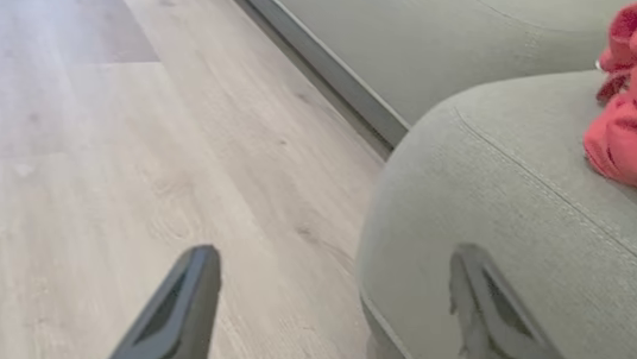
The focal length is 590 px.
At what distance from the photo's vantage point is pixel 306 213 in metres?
0.896

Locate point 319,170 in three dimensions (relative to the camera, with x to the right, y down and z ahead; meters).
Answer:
(0.000, -0.016, 1.001)

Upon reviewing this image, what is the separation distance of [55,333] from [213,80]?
0.671 m

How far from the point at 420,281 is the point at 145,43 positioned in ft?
3.213

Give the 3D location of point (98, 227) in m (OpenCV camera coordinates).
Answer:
(-0.300, 0.065, 0.802)

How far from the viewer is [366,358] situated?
691 millimetres

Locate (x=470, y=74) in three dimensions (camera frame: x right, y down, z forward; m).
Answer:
(0.210, -0.147, 0.801)

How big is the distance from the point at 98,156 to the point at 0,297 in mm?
308

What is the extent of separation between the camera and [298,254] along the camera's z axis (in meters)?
0.821

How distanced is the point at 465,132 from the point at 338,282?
359 mm

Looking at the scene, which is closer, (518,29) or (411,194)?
(411,194)

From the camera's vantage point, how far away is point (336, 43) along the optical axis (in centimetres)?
110.8

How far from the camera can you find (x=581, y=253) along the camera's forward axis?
389 mm

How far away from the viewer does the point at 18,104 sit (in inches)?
39.93

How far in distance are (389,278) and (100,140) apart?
2.000ft

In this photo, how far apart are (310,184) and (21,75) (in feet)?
1.918

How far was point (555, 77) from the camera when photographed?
0.561 metres

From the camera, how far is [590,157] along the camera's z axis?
0.425 meters

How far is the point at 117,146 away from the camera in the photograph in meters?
0.959
